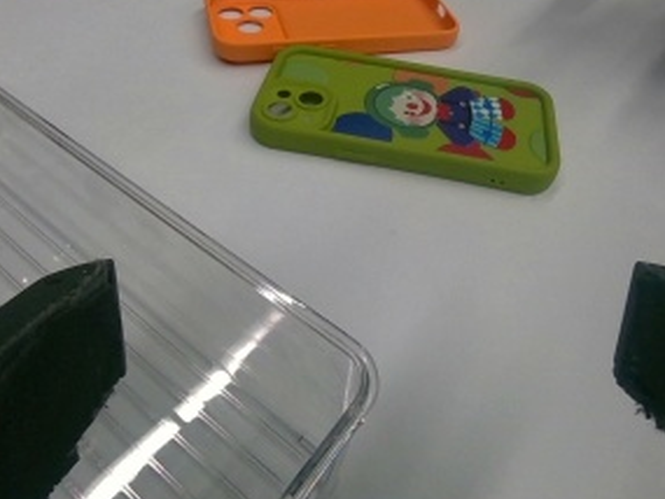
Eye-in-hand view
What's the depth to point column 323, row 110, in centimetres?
roughly 25.1cm

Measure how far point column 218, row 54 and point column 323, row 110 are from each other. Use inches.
roughly 3.5in

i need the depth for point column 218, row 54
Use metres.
roughly 0.295m

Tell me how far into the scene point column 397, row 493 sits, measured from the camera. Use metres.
roughly 0.158m

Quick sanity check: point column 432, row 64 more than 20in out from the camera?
no

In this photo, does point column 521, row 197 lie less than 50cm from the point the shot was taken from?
yes

